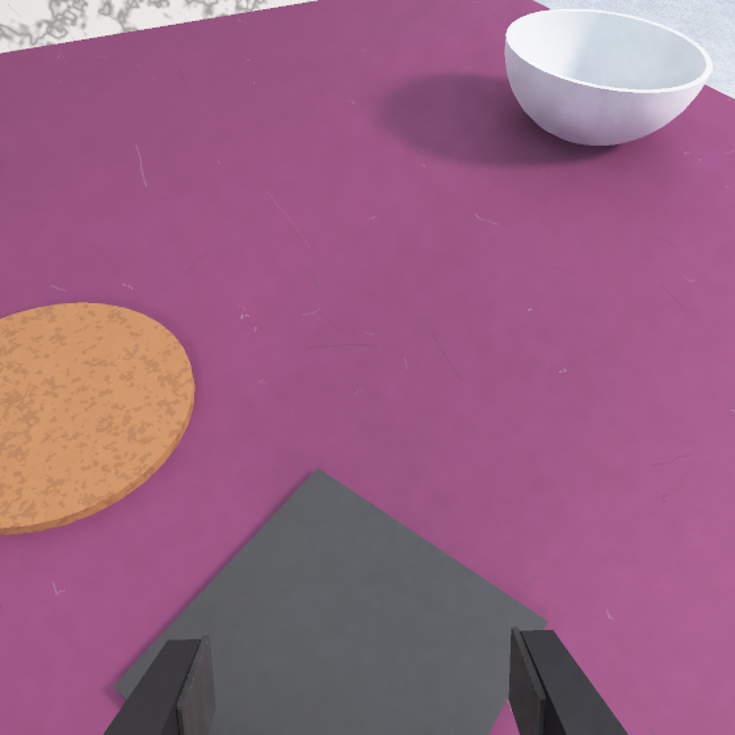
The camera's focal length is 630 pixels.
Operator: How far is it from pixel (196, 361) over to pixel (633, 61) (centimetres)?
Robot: I'd say 31.1 cm.
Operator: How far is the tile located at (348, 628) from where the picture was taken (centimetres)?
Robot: Estimated at 16.5 cm.
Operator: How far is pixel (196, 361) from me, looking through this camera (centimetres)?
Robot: It's roughly 22.6 cm from the lens.
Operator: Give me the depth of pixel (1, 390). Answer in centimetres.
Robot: It's roughly 20.8 cm from the lens.
